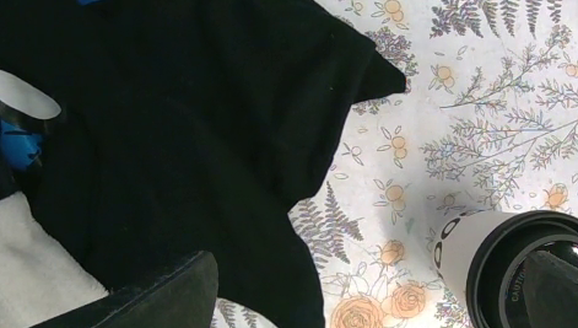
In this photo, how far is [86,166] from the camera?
0.311m

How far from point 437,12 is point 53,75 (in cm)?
24.9

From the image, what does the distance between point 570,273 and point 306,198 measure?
0.806 ft

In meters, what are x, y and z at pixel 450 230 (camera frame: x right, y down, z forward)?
(0.112, 0.046, 0.351)

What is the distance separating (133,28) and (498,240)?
235 mm

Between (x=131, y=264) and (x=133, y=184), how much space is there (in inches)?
1.94

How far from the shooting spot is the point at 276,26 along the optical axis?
331 millimetres

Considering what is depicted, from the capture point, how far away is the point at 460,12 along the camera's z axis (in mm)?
377

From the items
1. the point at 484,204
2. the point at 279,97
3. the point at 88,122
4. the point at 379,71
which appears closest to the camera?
the point at 88,122

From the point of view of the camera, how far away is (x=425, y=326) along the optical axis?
1.271 feet

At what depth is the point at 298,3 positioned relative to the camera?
35.2cm

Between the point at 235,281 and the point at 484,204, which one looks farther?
the point at 484,204

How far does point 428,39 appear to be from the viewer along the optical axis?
1.235 feet

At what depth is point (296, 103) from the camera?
12.62 inches

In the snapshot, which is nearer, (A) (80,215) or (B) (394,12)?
(A) (80,215)

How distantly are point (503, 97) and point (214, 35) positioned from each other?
0.700 feet

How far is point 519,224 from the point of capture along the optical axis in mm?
273

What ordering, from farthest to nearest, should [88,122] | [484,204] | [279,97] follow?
1. [484,204]
2. [279,97]
3. [88,122]

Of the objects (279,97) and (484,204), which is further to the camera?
(484,204)

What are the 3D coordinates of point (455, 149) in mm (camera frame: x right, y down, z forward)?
(125, -11, 382)

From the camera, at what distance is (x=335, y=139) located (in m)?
0.331

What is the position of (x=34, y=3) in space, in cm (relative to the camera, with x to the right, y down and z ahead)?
(-12.3, -7.9, 28.8)

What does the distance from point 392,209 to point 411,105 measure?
0.078 metres
